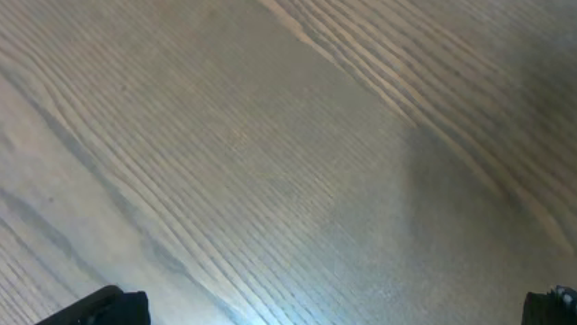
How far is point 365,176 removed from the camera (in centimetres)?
32.4

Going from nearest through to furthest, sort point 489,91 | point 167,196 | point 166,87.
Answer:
point 489,91 → point 167,196 → point 166,87

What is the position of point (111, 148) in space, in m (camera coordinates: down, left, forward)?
(-0.011, 0.138, 0.369)

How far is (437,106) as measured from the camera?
326 millimetres

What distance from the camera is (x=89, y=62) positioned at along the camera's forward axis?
1.287 feet

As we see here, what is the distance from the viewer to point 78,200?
0.363m

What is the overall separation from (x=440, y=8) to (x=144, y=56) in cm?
24.6

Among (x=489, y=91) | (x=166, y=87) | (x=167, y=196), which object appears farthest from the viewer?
(x=166, y=87)

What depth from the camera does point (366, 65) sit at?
1.130ft

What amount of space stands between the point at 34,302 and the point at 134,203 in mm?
101

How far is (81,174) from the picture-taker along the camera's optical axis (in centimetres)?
36.8

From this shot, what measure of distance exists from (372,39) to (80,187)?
0.257 m

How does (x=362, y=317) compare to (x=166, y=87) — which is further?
(x=166, y=87)

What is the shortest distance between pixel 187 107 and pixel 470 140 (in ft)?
0.726

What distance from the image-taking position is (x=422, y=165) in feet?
1.042

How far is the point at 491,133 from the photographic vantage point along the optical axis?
31.3 centimetres

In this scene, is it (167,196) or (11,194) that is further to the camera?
(11,194)

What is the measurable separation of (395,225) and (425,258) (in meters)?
0.031

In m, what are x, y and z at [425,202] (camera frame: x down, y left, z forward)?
(0.028, -0.099, 0.311)

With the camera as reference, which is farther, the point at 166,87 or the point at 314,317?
the point at 166,87

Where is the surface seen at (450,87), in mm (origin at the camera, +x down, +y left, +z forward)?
(-57, -123, 327)

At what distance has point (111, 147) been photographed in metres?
0.369

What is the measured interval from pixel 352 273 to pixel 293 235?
0.050 metres
